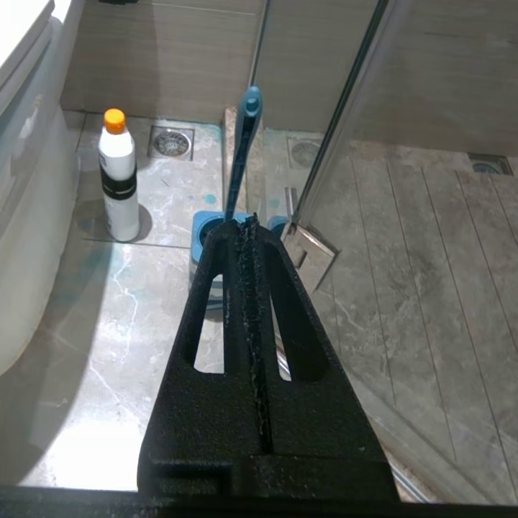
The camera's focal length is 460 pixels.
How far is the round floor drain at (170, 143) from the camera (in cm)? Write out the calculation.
Physical size ≈ 8.4 cm
Edge pixels: (153, 142), (190, 145)
Apparent size = √((190 − 153)² + (145 − 142)²) = 37 px
Depth = focal length × physical size / apparent size = 460 × 8.4 / 37 = 104.4 cm
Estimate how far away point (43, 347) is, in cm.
77.7
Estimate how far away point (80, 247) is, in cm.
88.8
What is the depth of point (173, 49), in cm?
95.7
